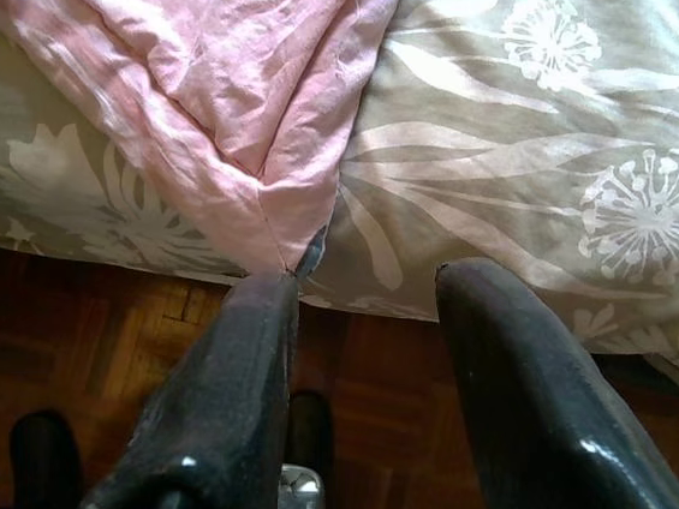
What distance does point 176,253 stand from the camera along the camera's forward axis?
1.184 feet

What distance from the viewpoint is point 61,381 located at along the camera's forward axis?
0.680m

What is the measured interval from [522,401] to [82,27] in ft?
0.883

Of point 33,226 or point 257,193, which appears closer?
point 257,193

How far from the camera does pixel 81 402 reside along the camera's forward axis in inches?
26.58

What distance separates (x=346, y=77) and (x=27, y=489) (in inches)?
26.36

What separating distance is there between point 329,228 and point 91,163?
0.142 m

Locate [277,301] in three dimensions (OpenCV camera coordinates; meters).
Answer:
(-0.010, 0.008, 0.078)

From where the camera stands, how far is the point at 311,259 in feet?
0.923

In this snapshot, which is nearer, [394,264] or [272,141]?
[272,141]

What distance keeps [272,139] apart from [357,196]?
0.062 m

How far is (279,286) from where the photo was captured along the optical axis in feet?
0.282

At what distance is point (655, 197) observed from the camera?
0.878 feet

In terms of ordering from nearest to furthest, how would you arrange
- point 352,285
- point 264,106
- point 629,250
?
point 264,106 → point 629,250 → point 352,285

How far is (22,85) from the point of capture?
0.263m

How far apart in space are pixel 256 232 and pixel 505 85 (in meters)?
0.158

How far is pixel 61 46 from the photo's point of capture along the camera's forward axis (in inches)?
9.56

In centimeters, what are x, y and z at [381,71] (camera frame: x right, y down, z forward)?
(2.3, -10.0, 26.2)

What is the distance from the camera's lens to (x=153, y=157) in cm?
24.5

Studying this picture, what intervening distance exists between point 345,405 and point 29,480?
16.30 inches

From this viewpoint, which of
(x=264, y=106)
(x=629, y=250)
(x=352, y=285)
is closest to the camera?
(x=264, y=106)

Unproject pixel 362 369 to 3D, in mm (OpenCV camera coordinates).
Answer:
(32, 163, 681)

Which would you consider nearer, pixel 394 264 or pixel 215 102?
pixel 215 102
